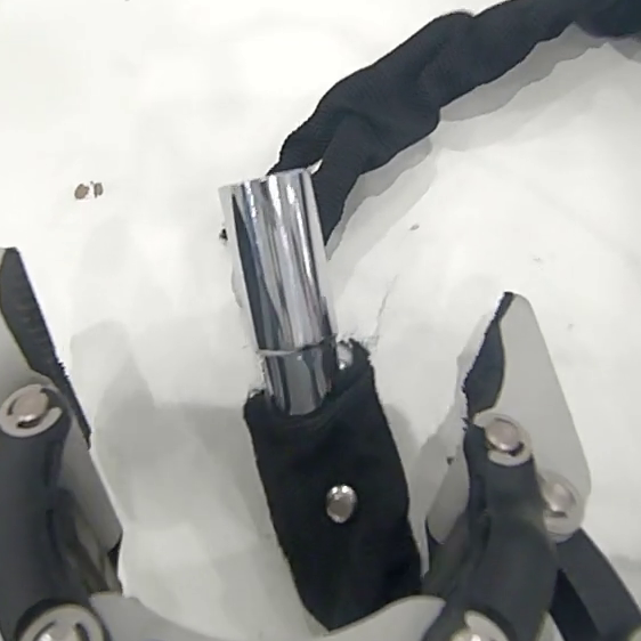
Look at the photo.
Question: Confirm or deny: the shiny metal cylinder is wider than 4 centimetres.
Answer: No

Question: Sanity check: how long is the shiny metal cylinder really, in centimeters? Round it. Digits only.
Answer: 5

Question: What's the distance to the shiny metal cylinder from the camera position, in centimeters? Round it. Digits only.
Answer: 10

